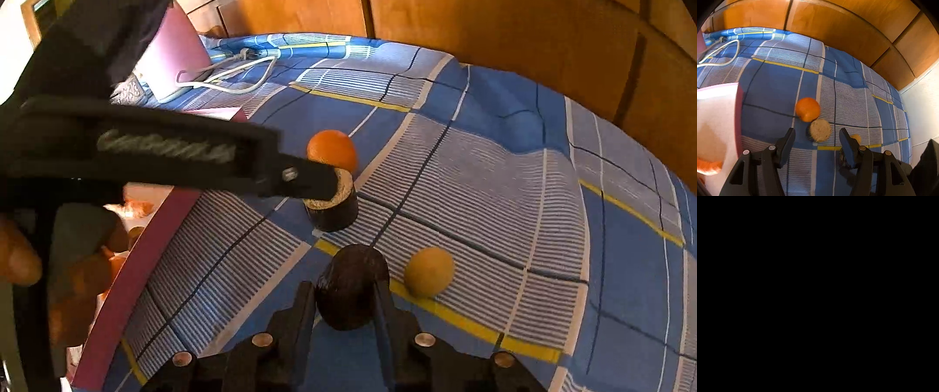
Quick one: the point at column 786, row 93 or the orange at column 807, row 109, which is farther out from the camera?
The more distant is the point at column 786, row 93.
Is the pink tray at column 737, row 114 less than 200 mm from the camera? Write 1 for yes and 0 for no.
1
Report the depth value at the point at column 768, row 97.
Approximately 146 mm.
